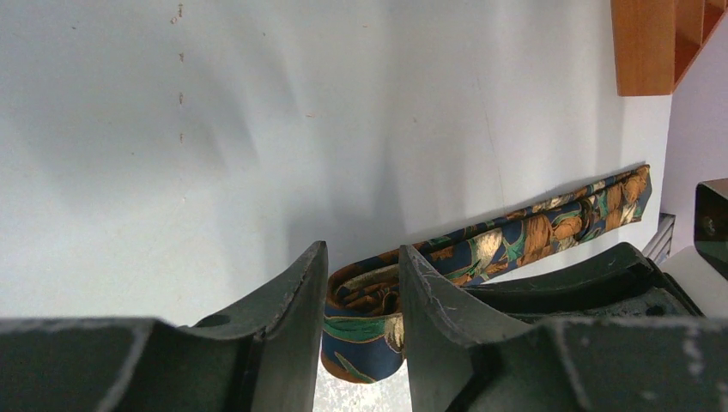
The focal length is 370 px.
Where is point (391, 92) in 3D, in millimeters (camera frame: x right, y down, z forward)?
(14, -64, 204)

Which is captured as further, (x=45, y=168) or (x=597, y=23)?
(x=597, y=23)

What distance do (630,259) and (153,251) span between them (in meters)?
0.227

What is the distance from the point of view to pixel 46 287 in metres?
0.126

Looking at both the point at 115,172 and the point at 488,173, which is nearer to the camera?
the point at 115,172

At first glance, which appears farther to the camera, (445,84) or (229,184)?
(445,84)

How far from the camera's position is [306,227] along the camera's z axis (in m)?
0.187

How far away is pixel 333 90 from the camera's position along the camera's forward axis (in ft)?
0.593

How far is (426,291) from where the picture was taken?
0.302ft

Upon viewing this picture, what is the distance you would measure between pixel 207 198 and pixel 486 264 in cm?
20.2

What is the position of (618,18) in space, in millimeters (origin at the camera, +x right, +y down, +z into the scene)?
(244, -183, 354)

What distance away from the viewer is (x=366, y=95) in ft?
0.635

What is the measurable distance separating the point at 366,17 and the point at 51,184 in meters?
0.150

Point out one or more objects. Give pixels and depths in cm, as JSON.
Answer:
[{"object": "small coil", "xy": [367, 330], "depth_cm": 16.9}]

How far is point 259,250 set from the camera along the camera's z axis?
0.173m

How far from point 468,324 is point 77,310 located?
140 mm

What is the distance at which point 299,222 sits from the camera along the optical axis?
0.601 feet

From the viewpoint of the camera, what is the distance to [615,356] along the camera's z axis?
0.032 m
